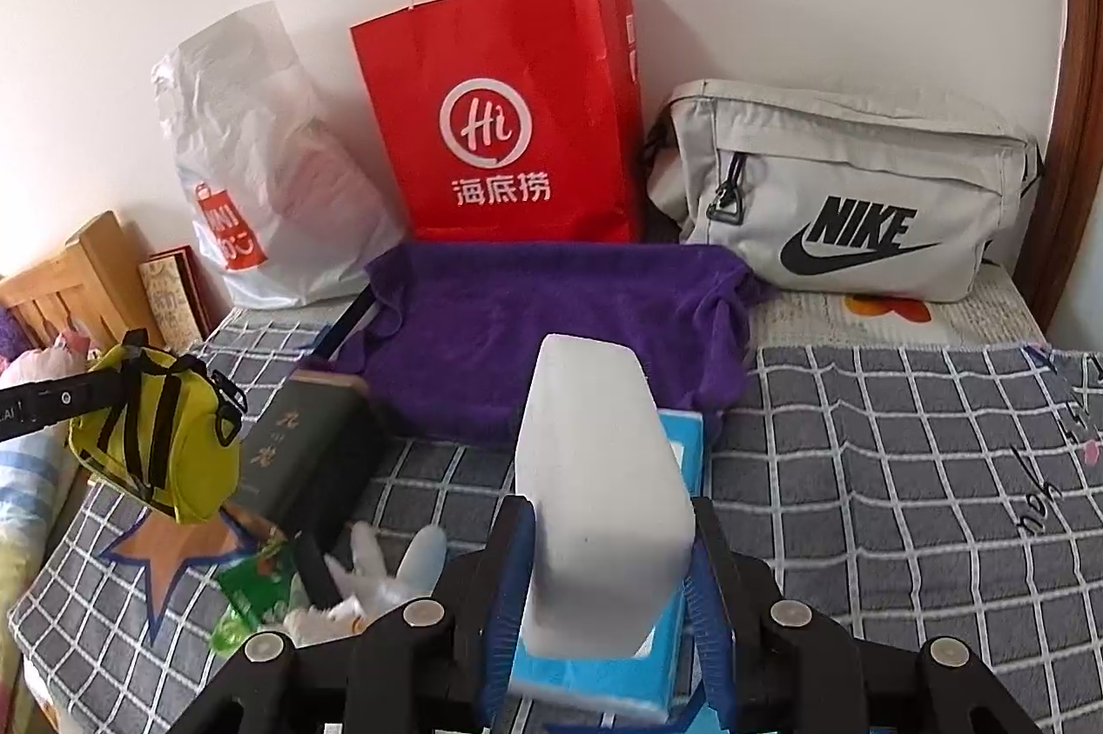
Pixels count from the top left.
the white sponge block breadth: 3.5 cm.
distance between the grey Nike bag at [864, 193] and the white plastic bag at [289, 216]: 50.6 cm.
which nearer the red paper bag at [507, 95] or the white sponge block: The white sponge block.
